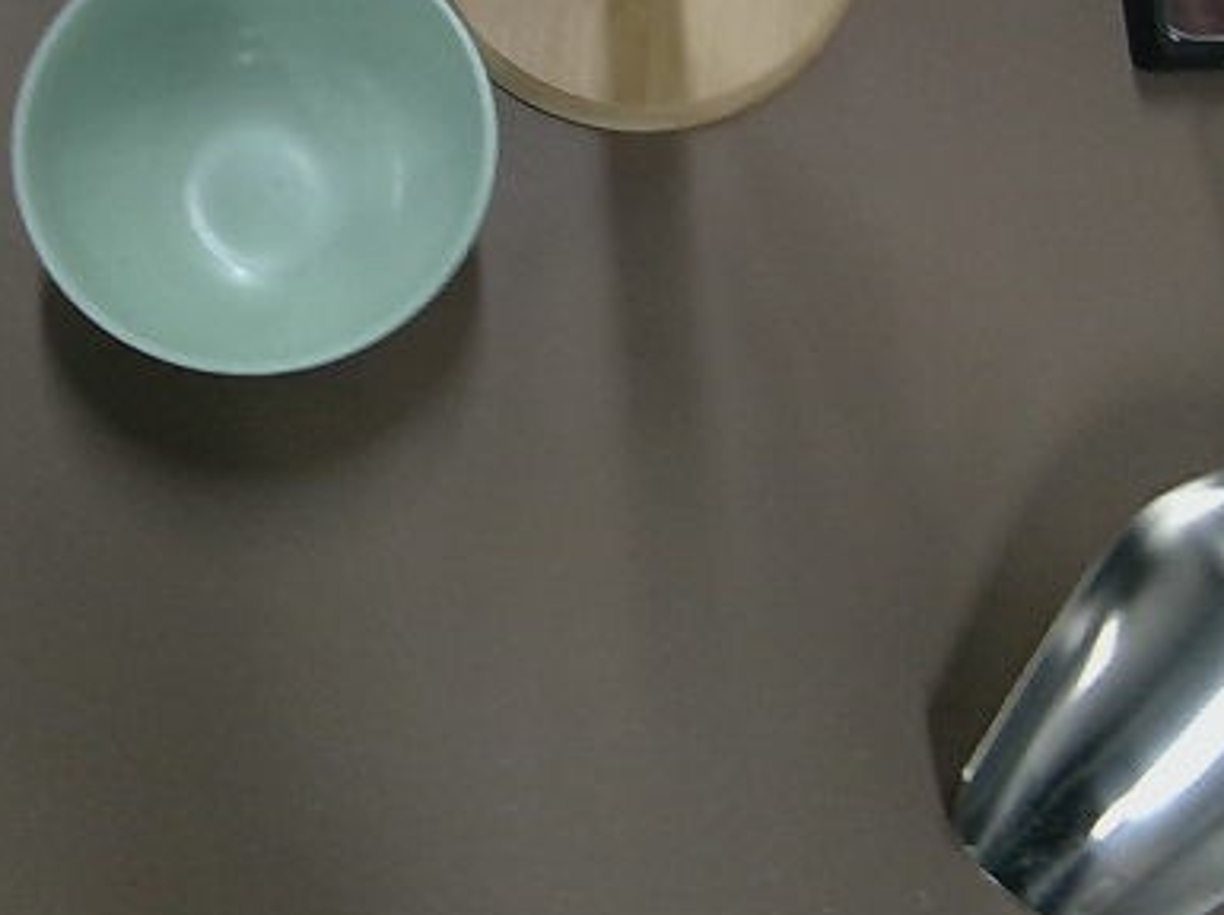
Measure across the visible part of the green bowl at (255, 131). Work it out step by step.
Real size ≈ 13.4 cm
Opposite edges: (14, 146), (494, 146)
Apparent size = 494 - 14 = 480 px
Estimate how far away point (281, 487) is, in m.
0.445
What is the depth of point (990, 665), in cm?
44.0
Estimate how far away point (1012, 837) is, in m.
0.417
